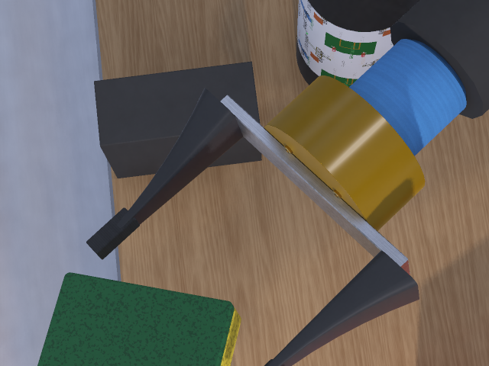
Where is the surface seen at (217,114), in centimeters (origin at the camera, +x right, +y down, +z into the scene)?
(-1.4, -3.4, 56.1)

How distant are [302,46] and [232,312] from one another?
0.383m

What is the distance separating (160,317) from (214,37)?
447mm

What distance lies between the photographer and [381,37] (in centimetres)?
78.1

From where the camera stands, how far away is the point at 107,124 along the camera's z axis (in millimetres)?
817

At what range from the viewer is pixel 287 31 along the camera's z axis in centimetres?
93.3

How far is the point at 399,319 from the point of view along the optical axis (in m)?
0.873

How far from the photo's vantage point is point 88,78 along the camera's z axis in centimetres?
152.2

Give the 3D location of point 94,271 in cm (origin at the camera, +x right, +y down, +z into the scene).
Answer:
(-18.1, 10.6, 135.6)

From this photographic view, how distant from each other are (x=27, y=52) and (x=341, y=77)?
36.0 cm

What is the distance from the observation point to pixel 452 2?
0.544 m

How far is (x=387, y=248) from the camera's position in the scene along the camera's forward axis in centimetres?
52.1

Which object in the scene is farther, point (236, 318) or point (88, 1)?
point (88, 1)

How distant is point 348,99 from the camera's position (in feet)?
1.724

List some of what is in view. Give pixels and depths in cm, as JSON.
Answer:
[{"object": "box", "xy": [163, 113], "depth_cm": 81.8}]

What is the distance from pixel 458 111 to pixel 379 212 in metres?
0.069

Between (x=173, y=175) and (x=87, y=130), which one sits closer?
(x=173, y=175)
